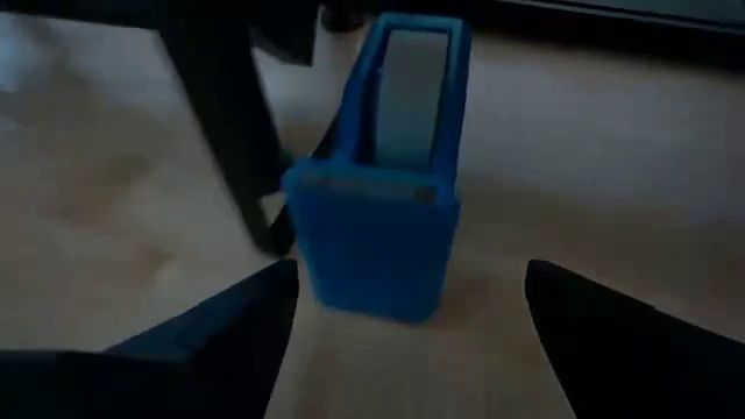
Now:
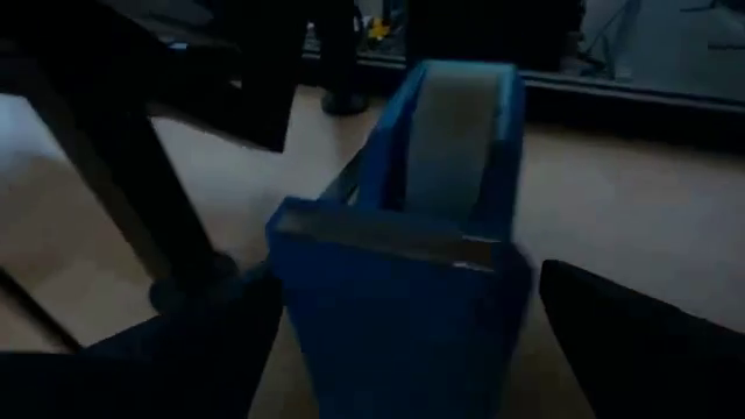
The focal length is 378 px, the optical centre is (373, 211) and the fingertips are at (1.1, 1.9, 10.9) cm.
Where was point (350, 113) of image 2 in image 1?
[348, 30]
